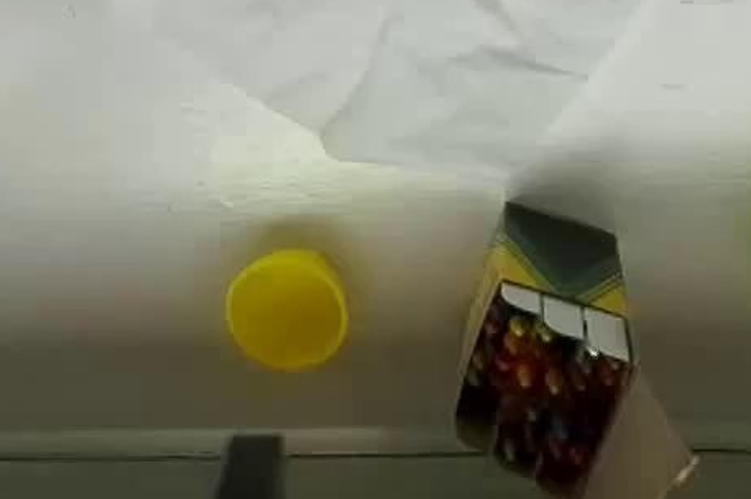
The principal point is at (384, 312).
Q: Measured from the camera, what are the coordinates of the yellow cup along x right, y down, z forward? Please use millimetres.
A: (-49, -2, 594)
